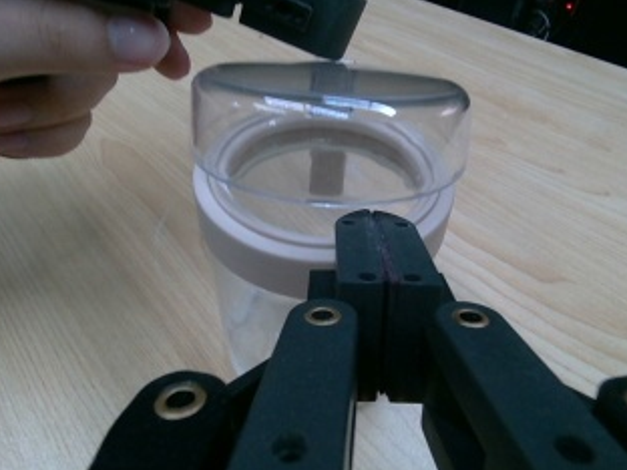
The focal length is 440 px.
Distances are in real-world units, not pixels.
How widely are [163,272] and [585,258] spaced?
0.228 meters

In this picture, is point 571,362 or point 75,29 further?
point 571,362

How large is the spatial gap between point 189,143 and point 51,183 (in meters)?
0.089

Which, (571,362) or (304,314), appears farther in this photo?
(571,362)

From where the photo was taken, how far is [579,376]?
185mm

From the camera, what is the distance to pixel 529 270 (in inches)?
9.01

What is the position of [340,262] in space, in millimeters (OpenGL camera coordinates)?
(5, -5, -84)

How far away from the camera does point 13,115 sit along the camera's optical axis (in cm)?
15.8

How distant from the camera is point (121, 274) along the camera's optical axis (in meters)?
0.223

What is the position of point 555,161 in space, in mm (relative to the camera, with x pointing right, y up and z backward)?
(174, 53, -304)

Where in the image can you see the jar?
(322, 181)

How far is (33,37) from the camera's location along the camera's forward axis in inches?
5.02

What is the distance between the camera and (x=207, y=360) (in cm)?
18.9

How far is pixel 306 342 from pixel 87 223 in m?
0.221

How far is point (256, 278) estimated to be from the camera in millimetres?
100

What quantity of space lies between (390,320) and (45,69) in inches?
5.13

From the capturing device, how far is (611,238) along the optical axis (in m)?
0.248

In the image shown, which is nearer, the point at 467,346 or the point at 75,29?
the point at 467,346
